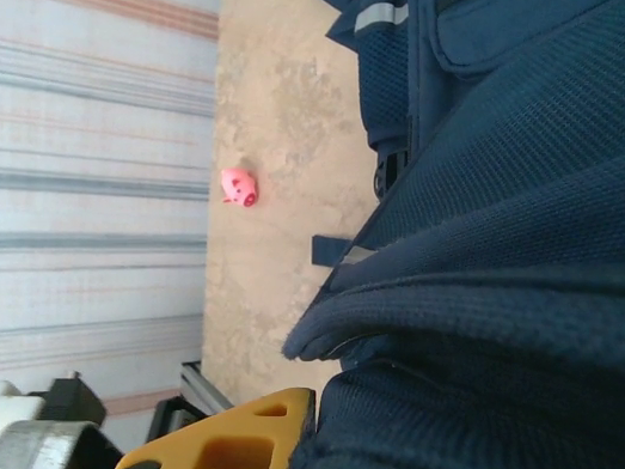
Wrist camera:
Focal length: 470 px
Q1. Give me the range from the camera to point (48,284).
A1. 58.1 centimeters

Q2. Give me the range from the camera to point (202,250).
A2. 68.1 centimeters

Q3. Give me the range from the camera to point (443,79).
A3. 23.7 centimeters

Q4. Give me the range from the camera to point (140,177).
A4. 62.1 centimeters

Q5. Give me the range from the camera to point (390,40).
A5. 26.6 centimeters

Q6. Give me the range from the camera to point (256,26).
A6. 49.9 centimeters

